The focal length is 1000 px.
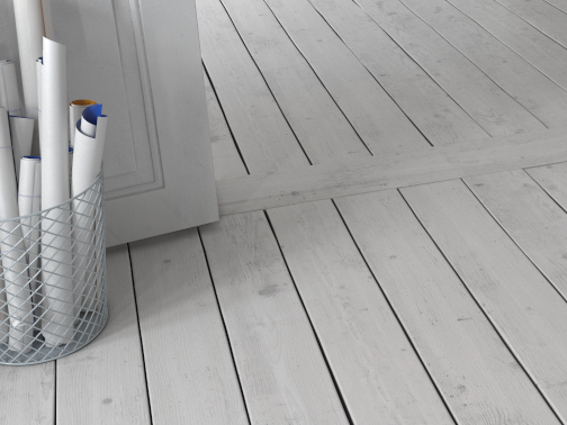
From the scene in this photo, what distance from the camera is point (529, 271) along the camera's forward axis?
219 centimetres

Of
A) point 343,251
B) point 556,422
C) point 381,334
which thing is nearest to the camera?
point 556,422

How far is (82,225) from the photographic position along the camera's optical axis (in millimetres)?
1989

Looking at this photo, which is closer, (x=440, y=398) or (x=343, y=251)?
(x=440, y=398)

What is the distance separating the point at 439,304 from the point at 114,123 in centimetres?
82

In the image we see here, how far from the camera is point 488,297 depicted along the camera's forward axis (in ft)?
6.93

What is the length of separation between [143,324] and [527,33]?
2.08 metres

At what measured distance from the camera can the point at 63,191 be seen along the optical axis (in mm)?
1943

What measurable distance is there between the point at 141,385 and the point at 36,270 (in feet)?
1.04

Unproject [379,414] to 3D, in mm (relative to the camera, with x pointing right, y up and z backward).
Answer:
(173, -362, -1809)

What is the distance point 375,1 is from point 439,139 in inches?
54.9

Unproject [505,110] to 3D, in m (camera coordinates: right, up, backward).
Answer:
(0.66, 0.30, -2.97)

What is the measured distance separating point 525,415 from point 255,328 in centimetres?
58

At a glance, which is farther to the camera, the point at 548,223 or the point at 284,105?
the point at 284,105

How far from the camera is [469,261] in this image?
88.3 inches

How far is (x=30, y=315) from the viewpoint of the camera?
197cm

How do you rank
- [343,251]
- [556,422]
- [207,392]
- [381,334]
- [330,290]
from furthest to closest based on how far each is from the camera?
1. [343,251]
2. [330,290]
3. [381,334]
4. [207,392]
5. [556,422]

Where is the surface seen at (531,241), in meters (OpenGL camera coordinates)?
(0.57, -0.07, -2.30)

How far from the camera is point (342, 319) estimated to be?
2.08 meters

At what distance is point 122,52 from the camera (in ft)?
7.14

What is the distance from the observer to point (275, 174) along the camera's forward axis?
269cm

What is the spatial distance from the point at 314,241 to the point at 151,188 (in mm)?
404

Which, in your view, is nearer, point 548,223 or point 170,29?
point 170,29
